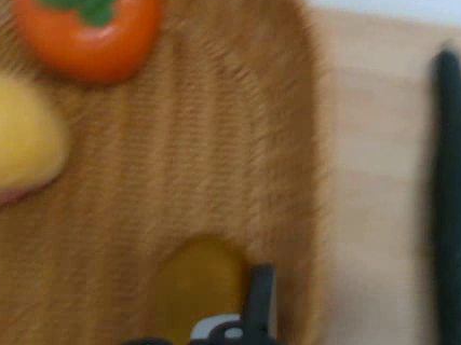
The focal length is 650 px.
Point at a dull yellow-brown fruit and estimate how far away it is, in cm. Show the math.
Pixel: (16, 133)
Edge pixels: (17, 79), (17, 198)
Size in the image = 198 - 79 = 119 px
Actual size: about 7.0 cm
Distance = focal length * actual size / size in the image = 650 * 7.0 / 119 = 38.2 cm
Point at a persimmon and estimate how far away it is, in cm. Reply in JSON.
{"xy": [86, 3], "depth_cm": 37.8}
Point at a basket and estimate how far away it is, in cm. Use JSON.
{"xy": [208, 143], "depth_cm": 41.2}
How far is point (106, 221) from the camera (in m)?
0.40
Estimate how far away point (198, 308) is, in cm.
32.8
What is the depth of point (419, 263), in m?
0.39
